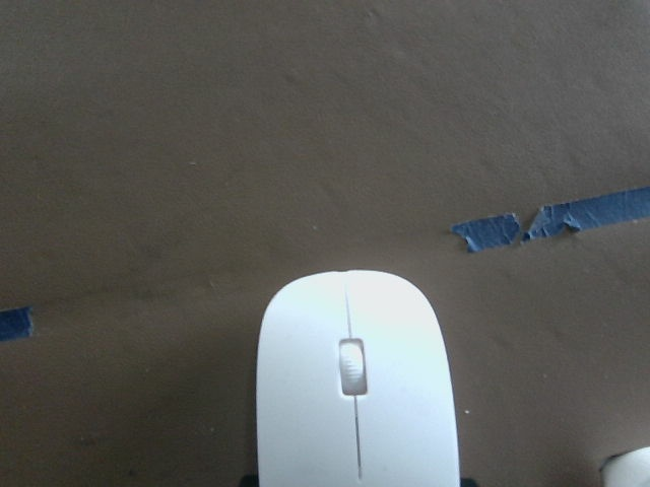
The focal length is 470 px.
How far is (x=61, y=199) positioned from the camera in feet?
0.52

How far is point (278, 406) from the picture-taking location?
5.13 inches

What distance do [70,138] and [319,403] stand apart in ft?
0.39

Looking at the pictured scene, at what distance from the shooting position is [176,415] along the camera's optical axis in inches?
6.17

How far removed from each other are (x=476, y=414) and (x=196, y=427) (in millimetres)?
93

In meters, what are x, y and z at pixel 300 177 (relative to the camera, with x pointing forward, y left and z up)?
(0.158, 0.008, 0.023)

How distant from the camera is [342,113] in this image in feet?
0.52

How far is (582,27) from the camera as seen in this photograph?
15.9 centimetres

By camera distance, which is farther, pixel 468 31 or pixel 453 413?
pixel 468 31

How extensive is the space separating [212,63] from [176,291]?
0.254 ft

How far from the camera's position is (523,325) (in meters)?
0.16

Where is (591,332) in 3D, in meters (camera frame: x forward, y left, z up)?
(0.158, -0.089, -0.029)

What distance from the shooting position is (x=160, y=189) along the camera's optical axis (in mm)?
157

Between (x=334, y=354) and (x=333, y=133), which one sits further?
(x=333, y=133)

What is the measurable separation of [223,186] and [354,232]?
4.6cm

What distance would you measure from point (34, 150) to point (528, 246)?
168 mm

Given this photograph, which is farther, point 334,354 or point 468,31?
point 468,31

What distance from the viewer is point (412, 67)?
15.8 cm

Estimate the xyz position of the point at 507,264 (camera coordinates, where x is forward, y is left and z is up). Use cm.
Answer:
(15.8, -6.1, -0.6)

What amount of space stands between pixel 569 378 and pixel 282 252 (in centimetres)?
10.5

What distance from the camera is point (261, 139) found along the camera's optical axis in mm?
158
